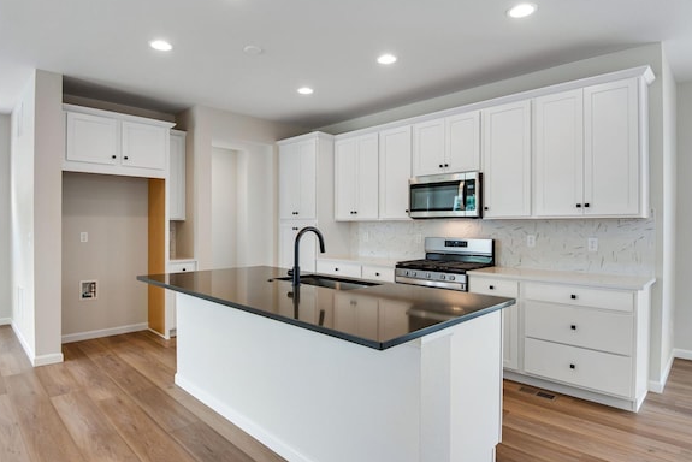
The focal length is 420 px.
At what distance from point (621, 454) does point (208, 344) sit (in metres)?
2.58

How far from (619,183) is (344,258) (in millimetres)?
2981

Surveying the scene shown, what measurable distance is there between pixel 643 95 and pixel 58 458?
169 inches

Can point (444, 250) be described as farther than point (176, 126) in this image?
No

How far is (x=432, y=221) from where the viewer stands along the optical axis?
4.50 m

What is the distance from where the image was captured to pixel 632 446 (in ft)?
7.62

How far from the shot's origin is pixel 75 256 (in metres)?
4.59

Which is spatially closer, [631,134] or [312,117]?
[631,134]

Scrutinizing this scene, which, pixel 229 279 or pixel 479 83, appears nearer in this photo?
pixel 229 279

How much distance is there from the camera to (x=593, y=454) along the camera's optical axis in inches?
88.4

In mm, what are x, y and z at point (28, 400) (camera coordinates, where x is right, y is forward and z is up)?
(-2281, 2973, -1215)

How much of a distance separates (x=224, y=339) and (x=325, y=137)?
3.07 m

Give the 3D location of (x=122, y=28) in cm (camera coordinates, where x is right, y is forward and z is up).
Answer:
(-155, 292, 140)

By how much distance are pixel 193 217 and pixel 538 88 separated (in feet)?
12.5

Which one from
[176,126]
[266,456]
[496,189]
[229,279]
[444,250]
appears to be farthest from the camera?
[176,126]

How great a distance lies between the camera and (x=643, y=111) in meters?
2.92

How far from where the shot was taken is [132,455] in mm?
2244

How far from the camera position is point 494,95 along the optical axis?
158 inches

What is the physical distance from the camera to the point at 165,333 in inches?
181

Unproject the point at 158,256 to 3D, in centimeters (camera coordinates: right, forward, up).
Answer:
(-216, 478, -30)

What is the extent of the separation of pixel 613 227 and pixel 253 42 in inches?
125

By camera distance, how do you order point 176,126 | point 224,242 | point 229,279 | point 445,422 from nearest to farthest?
point 445,422
point 229,279
point 176,126
point 224,242

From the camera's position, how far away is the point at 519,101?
351 centimetres
